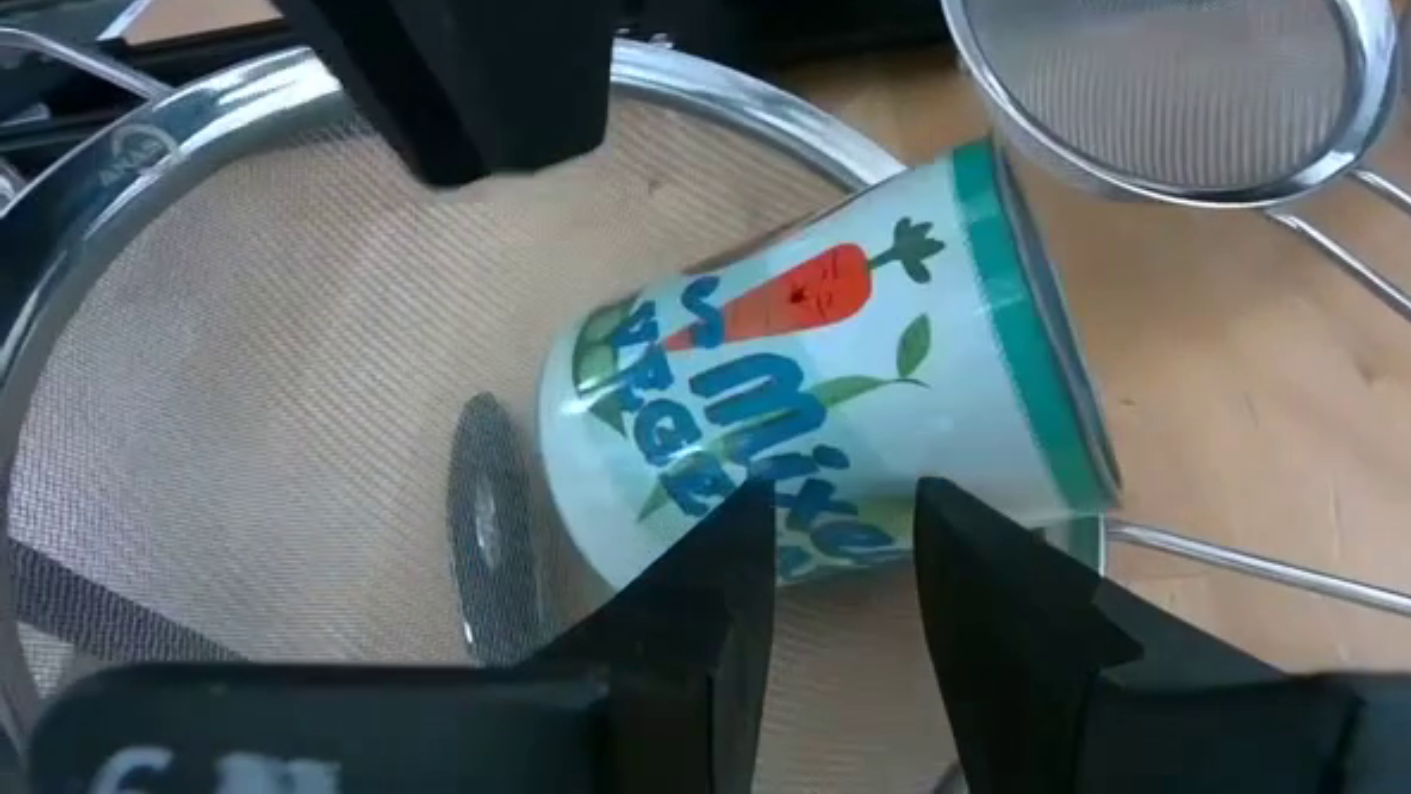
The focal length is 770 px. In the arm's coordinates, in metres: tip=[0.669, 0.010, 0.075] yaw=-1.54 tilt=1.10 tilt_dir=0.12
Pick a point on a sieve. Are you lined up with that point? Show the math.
Sieve: pixel (1183, 56)
Where the gripper would land if lowered vertically: (848, 545)
Gap right in the picture ≈ 0.097 m
Gap up in the picture ≈ 0.137 m
Picture right, in the arm's axes = (cos(yaw), sin(yaw)) = (cos(-1.54), sin(-1.54)) = (0.031, -1.000)
Picture up, in the arm's axes = (-sin(yaw), cos(yaw)) = (1.000, 0.031)
Move = gap right × picture right + gap up × picture up = 0.097 × (0.031, -1.000) + 0.137 × (1.000, 0.031) = (0.140, -0.093) m
Goal = tip + move = (0.669, 0.010) + (0.140, -0.093) = (0.809, -0.083) m
Length of the move = √(0.140² + (-0.093)²) = 0.168 m
Lined up (within 0.02 m)? 0.168 ≥ 0.02, so no
